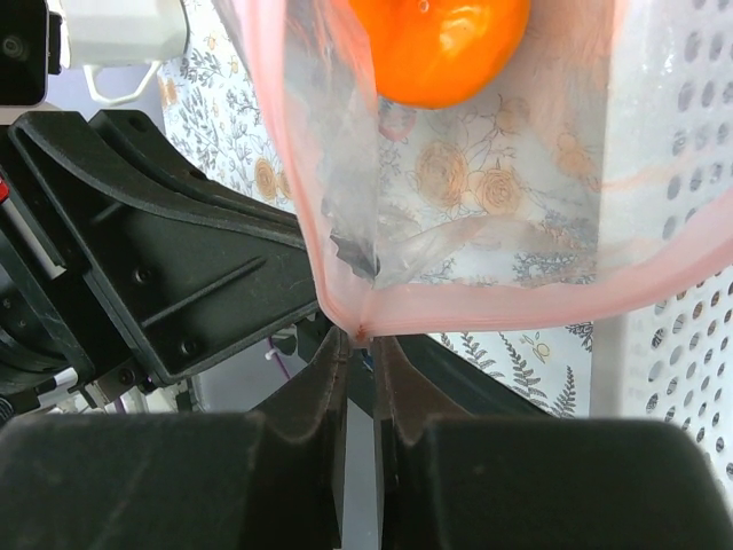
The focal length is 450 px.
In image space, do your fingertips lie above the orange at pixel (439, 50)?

No.

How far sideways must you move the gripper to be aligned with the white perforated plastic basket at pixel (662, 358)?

Right by 9.5 cm.

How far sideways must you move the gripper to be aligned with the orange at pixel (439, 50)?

Right by 2.9 cm.

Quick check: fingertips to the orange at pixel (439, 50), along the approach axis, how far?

9.5 cm.

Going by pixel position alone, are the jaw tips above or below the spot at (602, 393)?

Above.

